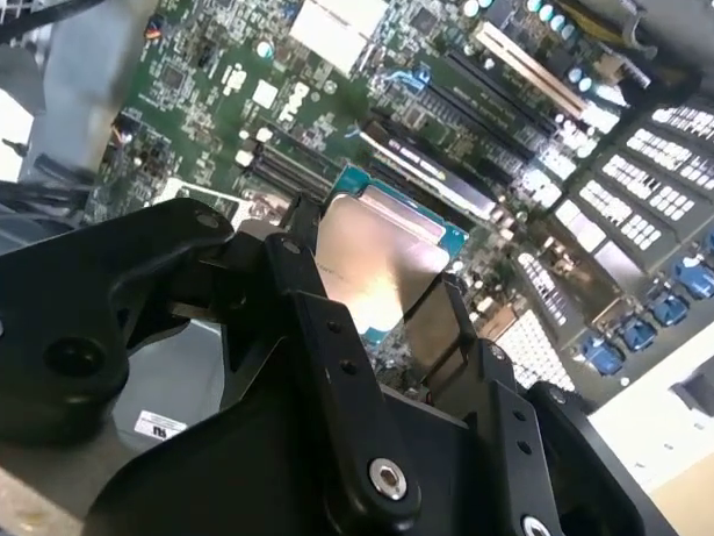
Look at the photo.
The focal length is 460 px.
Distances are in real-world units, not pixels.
**Question:** How long would a straight line from the point at (246, 454) to the point at (305, 56) be? Reply in plain English.
**Answer:** The point at (246, 454) and the point at (305, 56) sit about 26.6 centimetres from each other.

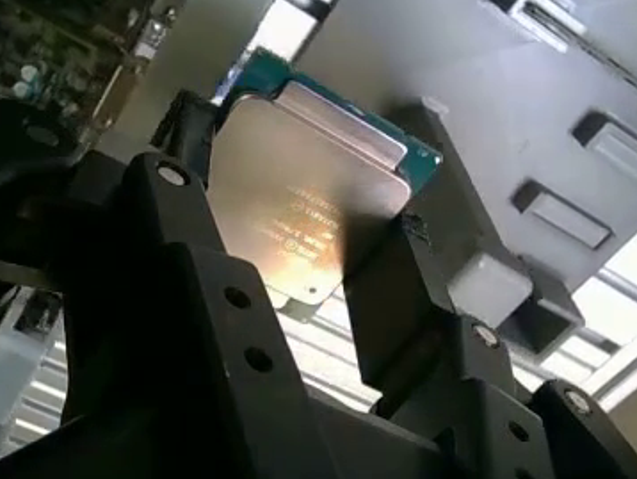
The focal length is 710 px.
**Question:** How long would a straight line from the point at (255, 228) to the point at (305, 68) be? Reply in plain English.
**Answer:** The point at (255, 228) and the point at (305, 68) sit about 21.7 centimetres from each other.

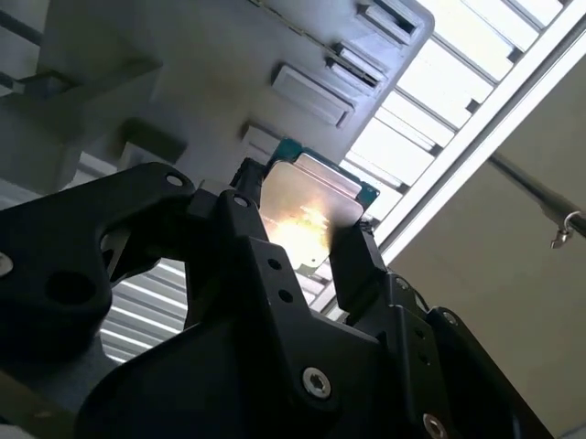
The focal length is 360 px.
**Question:** How long would a straight line from the point at (304, 68) to the point at (537, 324) be? Reply in plain English.
**Answer:** The point at (304, 68) and the point at (537, 324) sit about 176.9 centimetres from each other.

